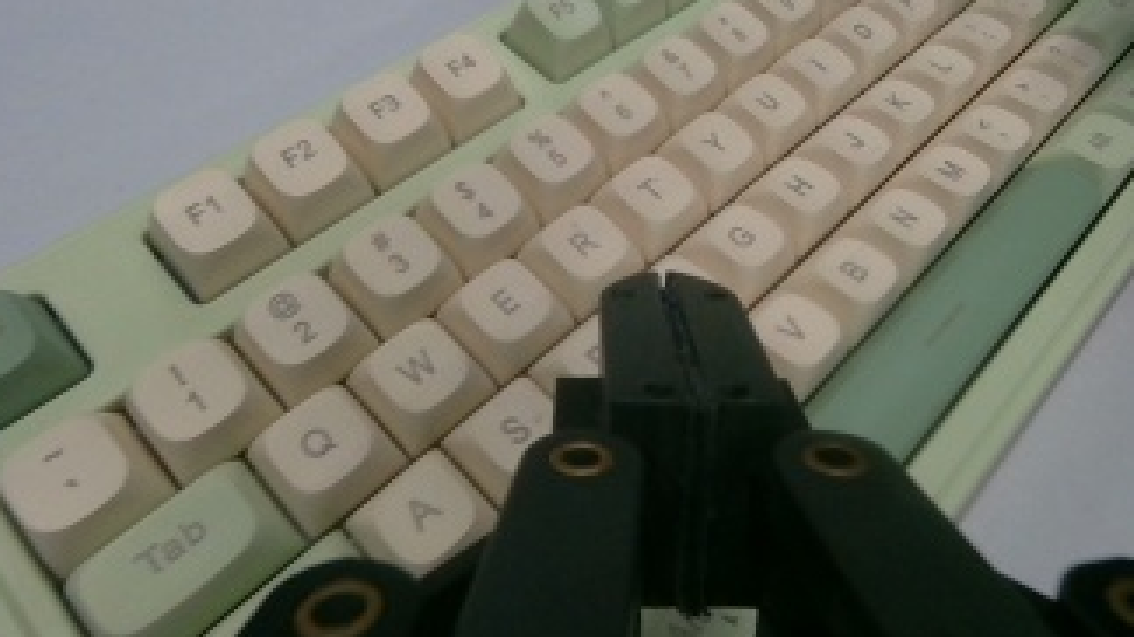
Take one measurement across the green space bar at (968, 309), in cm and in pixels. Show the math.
Real size ≈ 1.7 cm
Edge pixels: (928, 273), (1001, 339)
Size in the image = √((1001 - 928)² + (339 - 273)²) = 98 px
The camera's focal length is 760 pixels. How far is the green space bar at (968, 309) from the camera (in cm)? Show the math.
Depth = focal length × real size / size in the image = 760 × 1.7 / 98 = 13.2 cm
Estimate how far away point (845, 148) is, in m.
0.159
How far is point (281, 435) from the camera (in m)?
0.115
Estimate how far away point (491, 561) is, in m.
0.059
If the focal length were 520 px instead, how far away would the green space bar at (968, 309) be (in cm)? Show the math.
Depth = focal length × real size / size in the image = 520 × 1.7 / 98 = 9.0 cm
